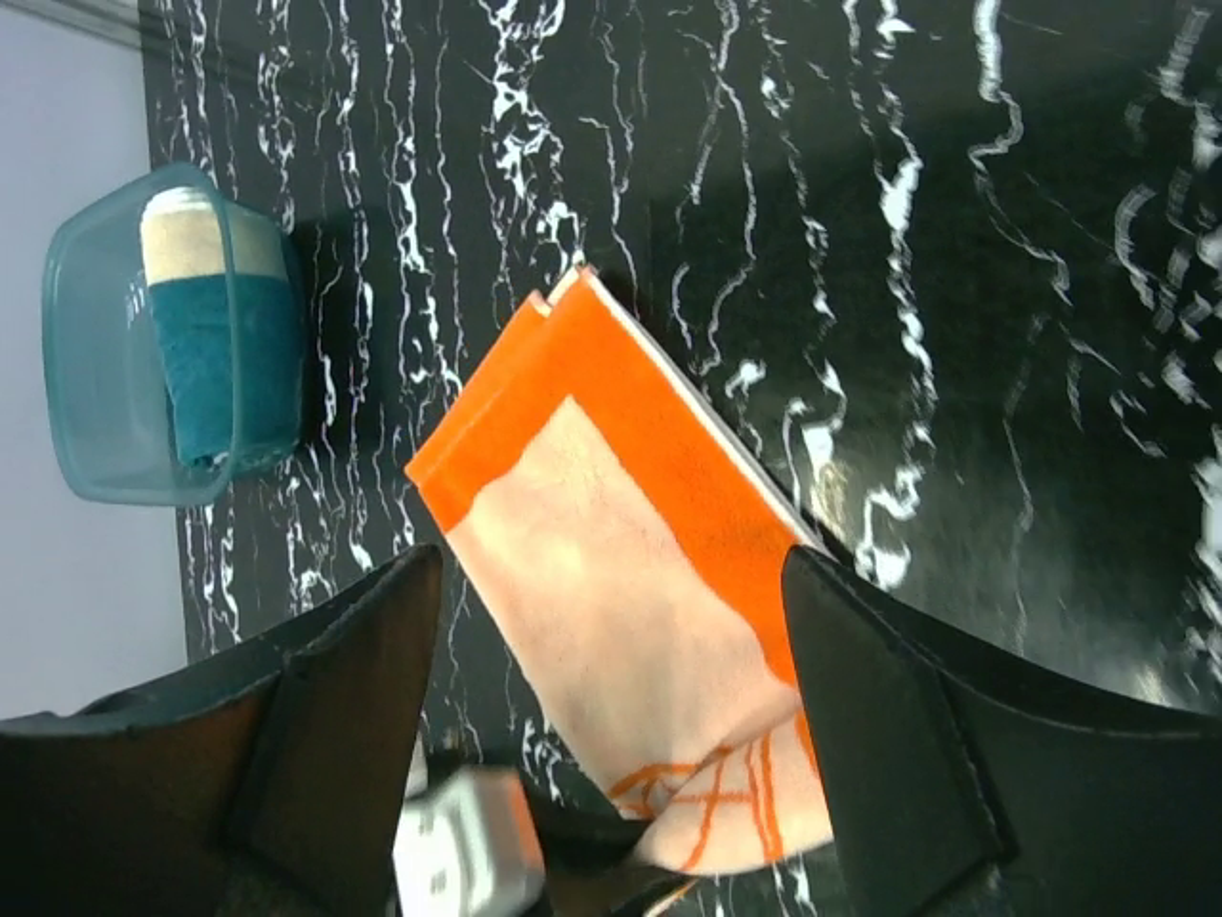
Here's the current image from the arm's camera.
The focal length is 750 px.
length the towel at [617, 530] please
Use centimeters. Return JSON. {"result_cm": 29.7}
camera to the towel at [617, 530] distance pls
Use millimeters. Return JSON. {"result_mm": 388}
